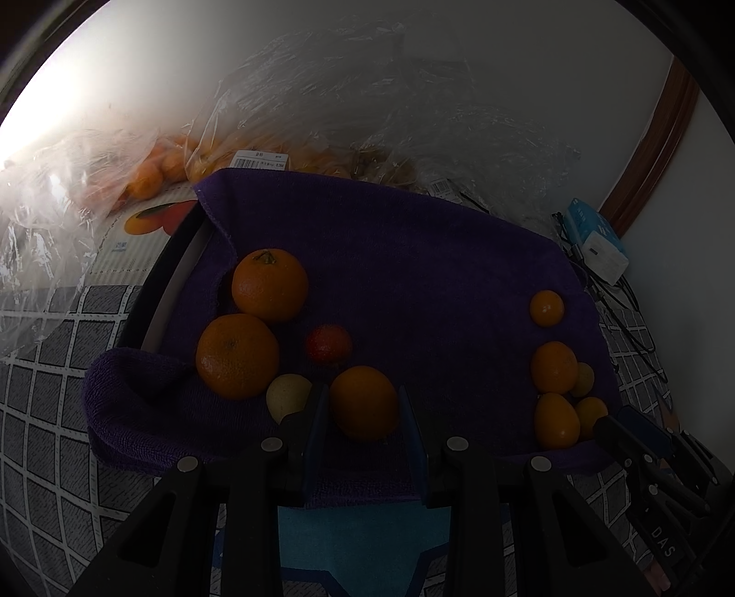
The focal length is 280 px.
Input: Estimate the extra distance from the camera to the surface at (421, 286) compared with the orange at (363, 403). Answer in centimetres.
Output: by 8.2 centimeters
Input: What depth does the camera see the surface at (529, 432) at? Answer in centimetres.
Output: About 15.0 centimeters from the camera.
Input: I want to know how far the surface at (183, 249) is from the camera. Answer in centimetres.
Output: Depth: 15.0 centimeters.
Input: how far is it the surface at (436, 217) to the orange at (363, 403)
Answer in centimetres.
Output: 17.1 centimeters
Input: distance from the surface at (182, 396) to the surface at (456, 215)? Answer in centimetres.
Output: Around 23.6 centimeters.
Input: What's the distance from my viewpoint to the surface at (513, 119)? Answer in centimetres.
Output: Estimated at 21.8 centimeters.
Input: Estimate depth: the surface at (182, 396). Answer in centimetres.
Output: 11.7 centimeters.
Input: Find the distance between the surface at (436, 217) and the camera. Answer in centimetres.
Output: Depth: 22.0 centimeters.
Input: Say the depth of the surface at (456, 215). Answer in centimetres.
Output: Maybe 22.0 centimeters.
